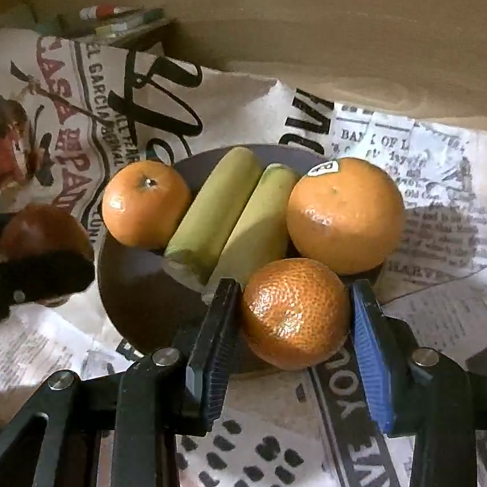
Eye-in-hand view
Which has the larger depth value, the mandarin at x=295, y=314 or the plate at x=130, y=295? the plate
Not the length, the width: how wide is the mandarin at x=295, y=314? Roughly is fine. about 3 centimeters
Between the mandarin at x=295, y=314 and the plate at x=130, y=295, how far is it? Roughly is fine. about 15 centimeters
